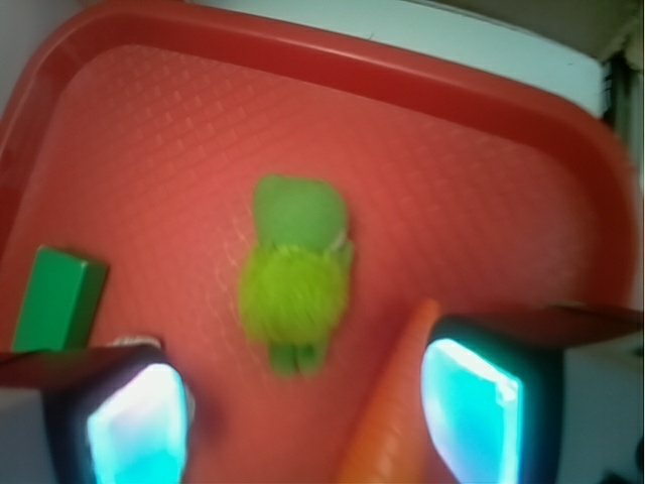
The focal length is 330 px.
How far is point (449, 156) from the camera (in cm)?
14.1
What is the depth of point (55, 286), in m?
0.14
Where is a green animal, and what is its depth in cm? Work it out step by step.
Position in the image: (294, 282)
Edge pixels: (282, 374), (309, 178)
Size in the image = √((309 - 282)² + (374 - 178)²) = 198 px
Real size ≈ 7.4 cm
Depth = focal length × real size / size in the image = 330 × 7.4 / 198 = 12.3 cm
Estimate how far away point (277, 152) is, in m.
0.15
